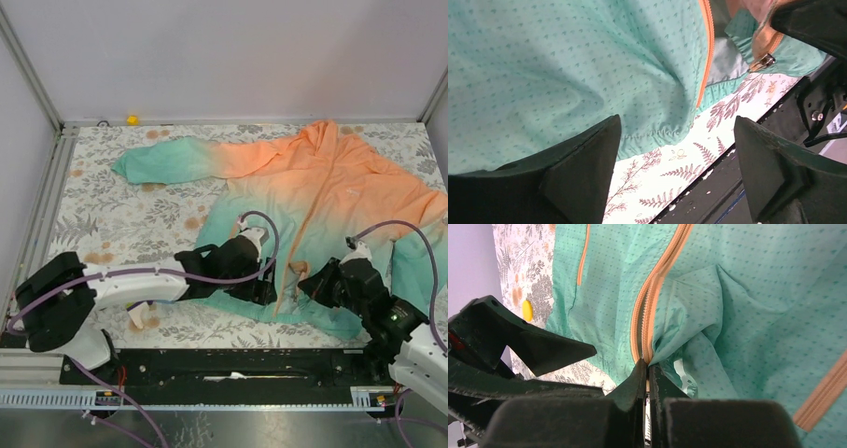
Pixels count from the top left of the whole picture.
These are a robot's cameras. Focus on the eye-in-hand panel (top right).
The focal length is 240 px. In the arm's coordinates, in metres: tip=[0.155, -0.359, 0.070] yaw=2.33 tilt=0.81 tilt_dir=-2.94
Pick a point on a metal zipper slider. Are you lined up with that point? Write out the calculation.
Metal zipper slider: pixel (764, 62)
Where the gripper would land, going straight down: (654, 108)
Gap right in the image ≈ 0.071 m
Gap up in the image ≈ 0.034 m
Image right, in the arm's axes = (cos(yaw), sin(yaw)) = (cos(2.33), sin(2.33)) = (-0.688, 0.725)
Image up, in the arm's axes = (-sin(yaw), cos(yaw)) = (-0.725, -0.688)
Move = gap right * image right + gap up * image up = 0.071 * (-0.688, 0.725) + 0.034 * (-0.725, -0.688) = (-0.073, 0.028) m
Target = tip + move = (0.155, -0.359) + (-0.073, 0.028) = (0.082, -0.331) m
Length of the move = sqrt((-0.073)^2 + 0.028^2) = 0.078 m
Lined up (within 0.02 m)? 0.078 >= 0.02, so no
